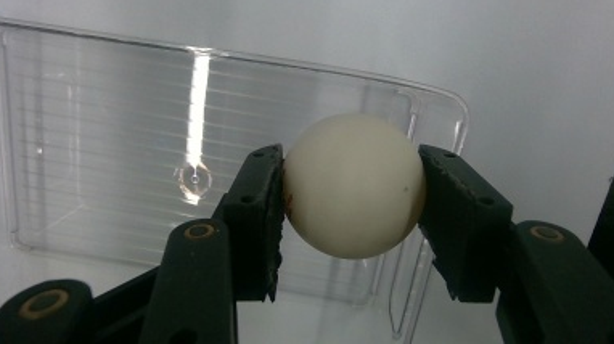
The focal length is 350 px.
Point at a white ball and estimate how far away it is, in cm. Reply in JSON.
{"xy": [354, 169], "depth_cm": 7.8}
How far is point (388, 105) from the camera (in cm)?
21.3
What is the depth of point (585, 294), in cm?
4.8
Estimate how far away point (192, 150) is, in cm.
22.7
